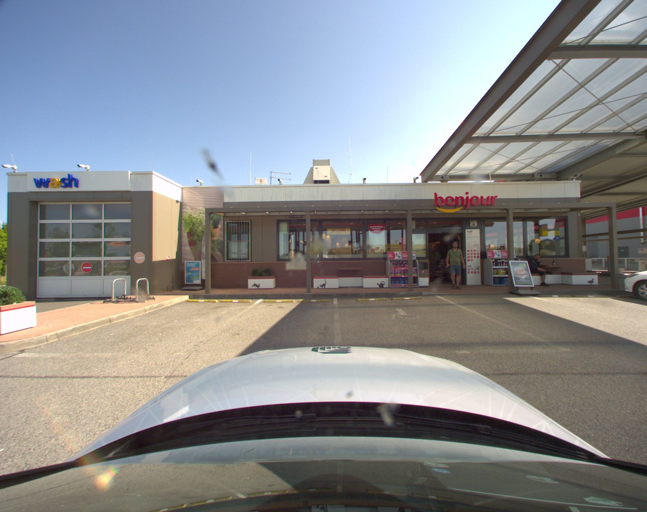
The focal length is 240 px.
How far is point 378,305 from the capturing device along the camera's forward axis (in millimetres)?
6993

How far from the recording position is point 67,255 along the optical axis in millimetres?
10566

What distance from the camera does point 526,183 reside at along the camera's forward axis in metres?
10.4

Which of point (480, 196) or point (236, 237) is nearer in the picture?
point (480, 196)

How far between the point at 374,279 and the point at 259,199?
594cm

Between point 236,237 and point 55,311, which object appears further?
point 236,237

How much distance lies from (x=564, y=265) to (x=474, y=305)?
6.44m

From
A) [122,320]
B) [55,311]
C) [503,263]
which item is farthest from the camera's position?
[503,263]

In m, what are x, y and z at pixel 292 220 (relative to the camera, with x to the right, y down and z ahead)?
(-1.54, -1.44, 10.38)

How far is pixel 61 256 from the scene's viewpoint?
10275 millimetres

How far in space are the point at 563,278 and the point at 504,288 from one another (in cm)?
357

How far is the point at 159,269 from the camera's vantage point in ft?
29.5

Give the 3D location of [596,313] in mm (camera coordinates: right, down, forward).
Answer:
(6281, 1370, 5672)

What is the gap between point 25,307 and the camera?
456 cm

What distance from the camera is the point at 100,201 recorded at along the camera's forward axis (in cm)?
887

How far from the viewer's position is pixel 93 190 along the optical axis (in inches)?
341

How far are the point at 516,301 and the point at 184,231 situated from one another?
12.4m

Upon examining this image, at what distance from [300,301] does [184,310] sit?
334 centimetres

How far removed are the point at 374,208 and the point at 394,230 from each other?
7.57 meters

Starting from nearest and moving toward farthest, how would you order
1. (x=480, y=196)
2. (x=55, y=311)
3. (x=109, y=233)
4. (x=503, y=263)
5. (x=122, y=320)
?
(x=122, y=320) → (x=55, y=311) → (x=480, y=196) → (x=503, y=263) → (x=109, y=233)

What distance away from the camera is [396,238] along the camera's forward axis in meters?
17.5

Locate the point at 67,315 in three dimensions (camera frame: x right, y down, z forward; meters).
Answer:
(-6.08, 1.39, 5.66)

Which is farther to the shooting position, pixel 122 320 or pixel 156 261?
pixel 156 261
